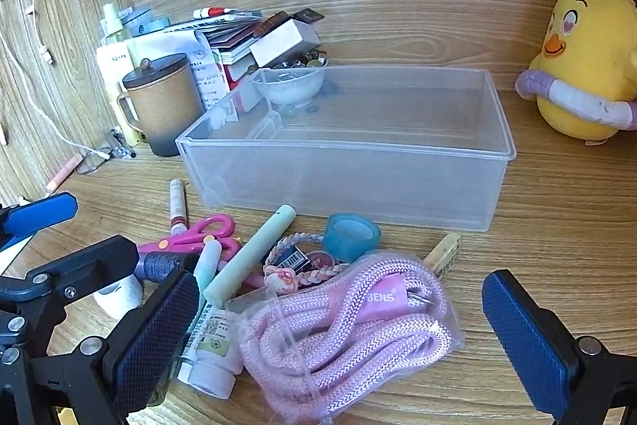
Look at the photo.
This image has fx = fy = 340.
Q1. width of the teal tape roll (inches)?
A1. It's about 1.5 inches across.

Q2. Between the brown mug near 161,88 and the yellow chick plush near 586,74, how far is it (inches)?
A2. Around 17.8 inches.

